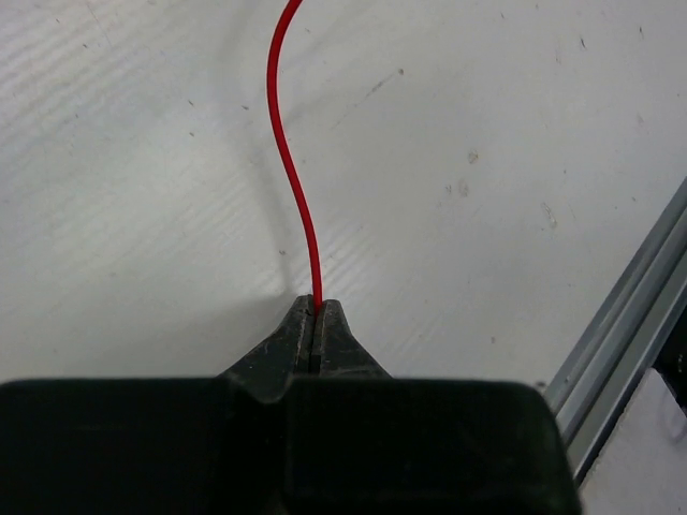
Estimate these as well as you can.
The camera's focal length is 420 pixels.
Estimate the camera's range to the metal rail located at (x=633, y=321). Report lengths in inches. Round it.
The depth is 9 inches.
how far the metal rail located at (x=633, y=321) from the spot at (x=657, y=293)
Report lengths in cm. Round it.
It comes to 3 centimeters.
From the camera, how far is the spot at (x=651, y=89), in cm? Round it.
I'd estimate 24 centimeters.
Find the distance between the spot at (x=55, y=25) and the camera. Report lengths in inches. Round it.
It's roughly 5 inches from the lens.
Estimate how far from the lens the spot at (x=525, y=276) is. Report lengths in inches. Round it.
8 inches or so.
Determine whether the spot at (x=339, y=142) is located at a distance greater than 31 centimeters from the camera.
No.
